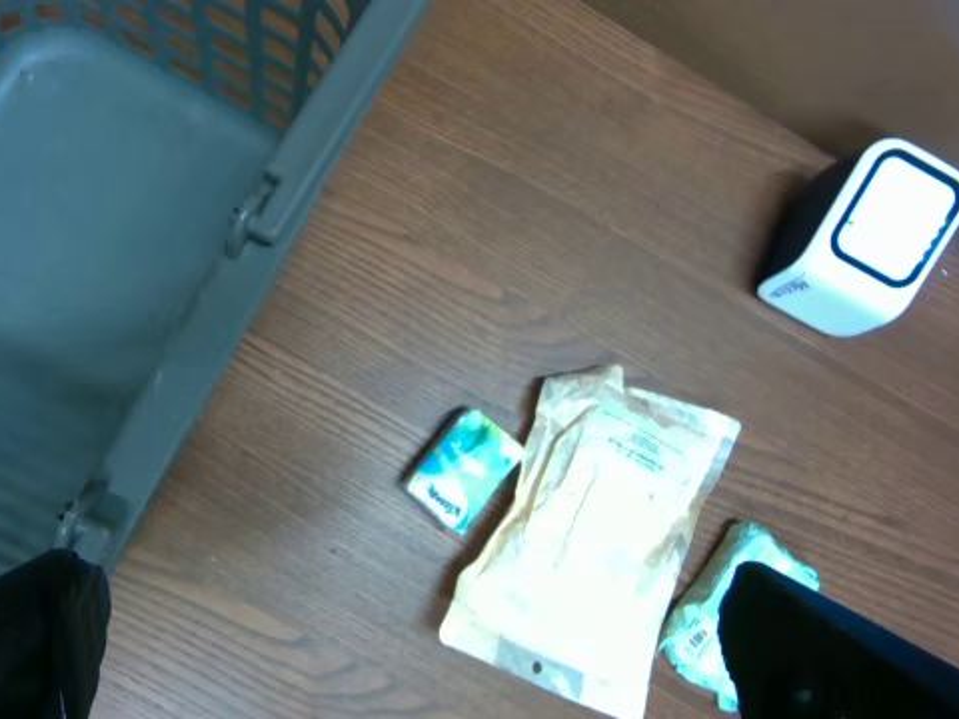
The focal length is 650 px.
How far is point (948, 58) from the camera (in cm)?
43.4
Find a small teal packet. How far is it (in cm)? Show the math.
Location: (472, 458)
Edge pixels: (431, 512), (496, 426)
Size in pixels = √((496 - 431)² + (512 - 426)²) = 108 px
Actual size ≈ 7.3 cm
Distance from the camera = focal length · actual size / size in pixels = 650 · 7.3 / 108 = 43.9 cm
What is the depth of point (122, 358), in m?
0.421
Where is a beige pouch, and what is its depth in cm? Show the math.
Location: (566, 588)
Edge pixels: (515, 499), (679, 569)
Size in pixels = √((679 - 515)² + (569 - 499)²) = 178 px
Actual size ≈ 12.5 cm
Distance from the camera = focal length · actual size / size in pixels = 650 · 12.5 / 178 = 45.6 cm
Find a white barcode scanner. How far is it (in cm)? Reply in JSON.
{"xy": [872, 222], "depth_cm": 45.9}
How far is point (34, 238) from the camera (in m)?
0.418
